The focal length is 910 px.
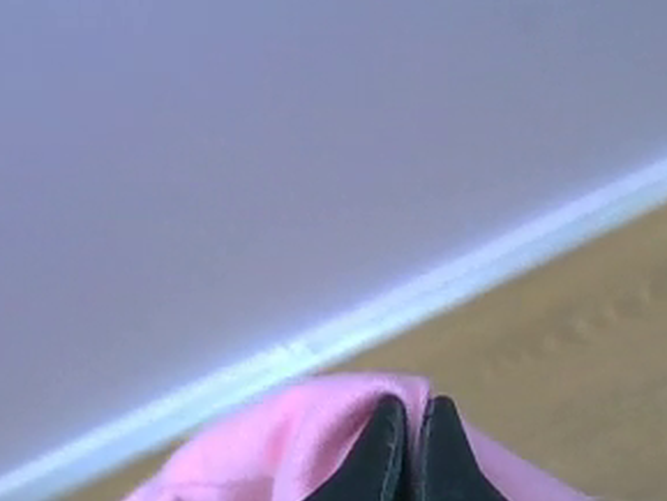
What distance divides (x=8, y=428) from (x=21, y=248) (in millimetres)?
213

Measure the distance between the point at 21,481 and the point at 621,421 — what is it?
47.7 centimetres

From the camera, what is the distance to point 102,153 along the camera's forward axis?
0.482m

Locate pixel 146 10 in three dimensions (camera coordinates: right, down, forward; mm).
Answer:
(-80, -105, 417)

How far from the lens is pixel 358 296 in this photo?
2.085 feet

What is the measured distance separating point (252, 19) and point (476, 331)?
27.1 centimetres

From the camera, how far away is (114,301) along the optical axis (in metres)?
0.586

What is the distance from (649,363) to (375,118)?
0.222 meters

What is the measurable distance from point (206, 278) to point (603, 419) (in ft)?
0.857

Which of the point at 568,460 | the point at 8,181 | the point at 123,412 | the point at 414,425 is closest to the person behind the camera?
the point at 414,425

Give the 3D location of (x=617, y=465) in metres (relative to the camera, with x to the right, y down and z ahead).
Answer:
(0.168, 0.127, 0.514)

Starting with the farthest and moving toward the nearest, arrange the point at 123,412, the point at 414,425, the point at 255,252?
1. the point at 123,412
2. the point at 255,252
3. the point at 414,425

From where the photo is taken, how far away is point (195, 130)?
480 millimetres

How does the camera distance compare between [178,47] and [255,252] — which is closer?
[178,47]

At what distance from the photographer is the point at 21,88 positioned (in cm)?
44.0

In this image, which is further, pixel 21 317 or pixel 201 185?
pixel 21 317

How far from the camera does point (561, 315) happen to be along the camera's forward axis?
0.577 metres

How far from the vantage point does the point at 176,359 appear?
65.3cm

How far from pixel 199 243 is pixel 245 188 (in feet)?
0.174

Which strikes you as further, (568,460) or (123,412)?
(123,412)

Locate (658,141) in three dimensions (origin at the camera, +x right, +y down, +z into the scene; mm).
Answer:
(208, -70, 562)

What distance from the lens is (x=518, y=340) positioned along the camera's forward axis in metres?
0.585

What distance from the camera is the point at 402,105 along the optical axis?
49.3cm
